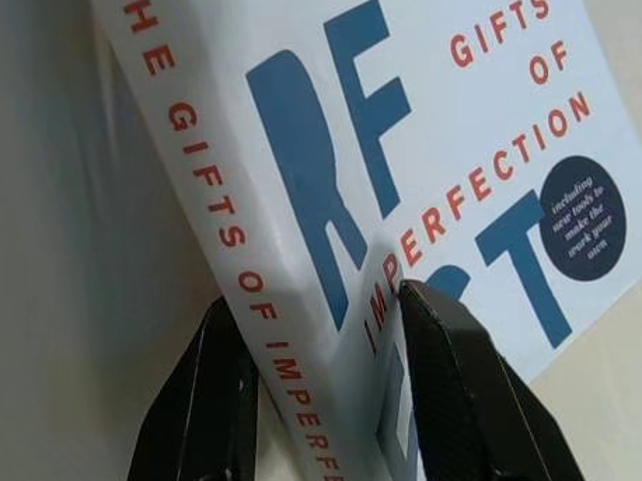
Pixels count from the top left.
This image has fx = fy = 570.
Prompt: How far back from the lens is the spot at pixel x=272, y=243? (Unit: cm)
Response: It's 7.4 cm away.

Prompt: What depth would a depth sensor at the camera report for the spot at pixel x=296, y=285? (Unit: cm)
Response: Estimated at 7.7 cm.

Prompt: Please determine how far apart the spot at pixel x=161, y=434 and the spot at pixel x=272, y=243 are. (Unit: cm)
Response: They're about 2.7 cm apart.

Prompt: For my depth test, please say which of the spot at pixel x=110, y=260 and the spot at pixel x=161, y=434 is the farther object.
Response: It's the spot at pixel x=110, y=260.

Prompt: what's the real distance the spot at pixel x=110, y=260 to the spot at pixel x=374, y=300
(Unit: cm)
Response: Just about 4.4 cm.

